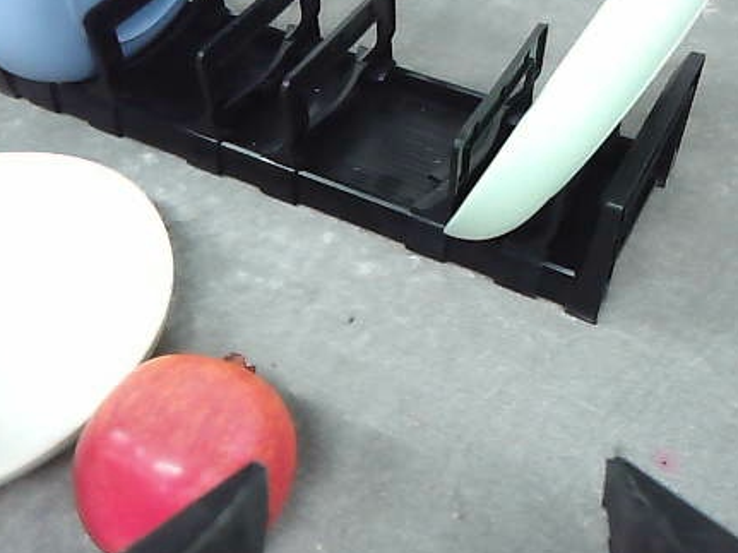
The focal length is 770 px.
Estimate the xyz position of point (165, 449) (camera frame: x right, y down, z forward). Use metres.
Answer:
(-0.068, 0.058, 0.264)

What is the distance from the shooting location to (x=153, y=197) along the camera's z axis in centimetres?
44.4

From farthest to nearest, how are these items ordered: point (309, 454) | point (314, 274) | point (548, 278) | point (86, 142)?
point (86, 142) → point (314, 274) → point (548, 278) → point (309, 454)

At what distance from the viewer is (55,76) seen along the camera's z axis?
45.2cm

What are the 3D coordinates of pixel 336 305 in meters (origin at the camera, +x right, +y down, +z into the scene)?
(-0.016, 0.014, 0.385)

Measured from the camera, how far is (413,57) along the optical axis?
0.508m

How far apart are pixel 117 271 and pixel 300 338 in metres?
0.107

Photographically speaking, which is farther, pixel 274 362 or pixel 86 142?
pixel 86 142

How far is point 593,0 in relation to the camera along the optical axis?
1.752 ft

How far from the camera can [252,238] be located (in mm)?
419

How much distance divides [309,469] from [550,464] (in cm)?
10.3

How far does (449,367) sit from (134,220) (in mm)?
179

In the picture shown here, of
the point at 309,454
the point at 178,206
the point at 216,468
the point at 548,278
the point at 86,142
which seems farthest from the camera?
the point at 86,142

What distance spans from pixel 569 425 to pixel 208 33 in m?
0.338

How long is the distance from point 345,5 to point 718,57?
253 mm

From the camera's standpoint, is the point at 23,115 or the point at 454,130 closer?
the point at 454,130

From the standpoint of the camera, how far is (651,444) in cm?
32.3

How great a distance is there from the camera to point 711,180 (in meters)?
0.418

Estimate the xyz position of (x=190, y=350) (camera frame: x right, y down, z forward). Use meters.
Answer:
(-0.084, 0.035, 0.376)

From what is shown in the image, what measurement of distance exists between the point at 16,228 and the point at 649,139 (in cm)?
32.5

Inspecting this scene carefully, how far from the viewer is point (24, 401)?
0.363m

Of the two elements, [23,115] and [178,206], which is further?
[23,115]

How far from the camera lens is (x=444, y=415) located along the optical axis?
1.117ft
